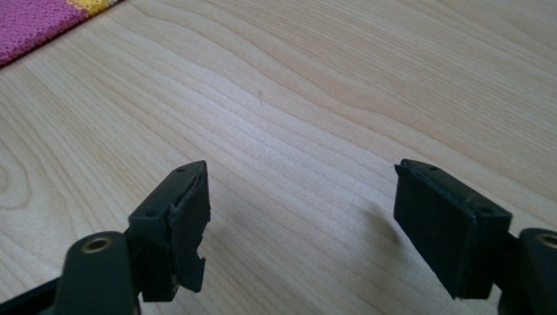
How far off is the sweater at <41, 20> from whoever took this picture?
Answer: approx. 0.166 metres
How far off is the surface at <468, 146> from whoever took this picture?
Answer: approx. 0.128 metres
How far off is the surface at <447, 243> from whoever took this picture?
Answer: approx. 0.070 metres
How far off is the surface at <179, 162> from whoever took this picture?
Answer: approx. 0.126 metres
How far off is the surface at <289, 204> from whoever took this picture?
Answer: approx. 0.116 metres
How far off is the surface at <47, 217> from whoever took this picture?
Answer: approx. 0.114 metres
